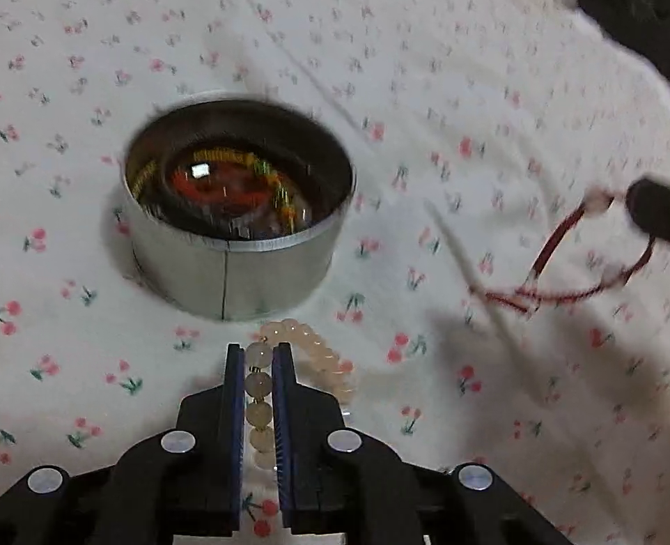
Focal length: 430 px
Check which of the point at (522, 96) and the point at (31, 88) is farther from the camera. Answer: My answer is the point at (522, 96).
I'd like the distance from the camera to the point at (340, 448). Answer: I'd say 3 in.
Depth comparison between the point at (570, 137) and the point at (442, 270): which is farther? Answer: The point at (570, 137) is more distant.
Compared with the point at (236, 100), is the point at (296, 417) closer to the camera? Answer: yes
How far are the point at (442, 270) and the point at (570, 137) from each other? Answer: About 8 in.
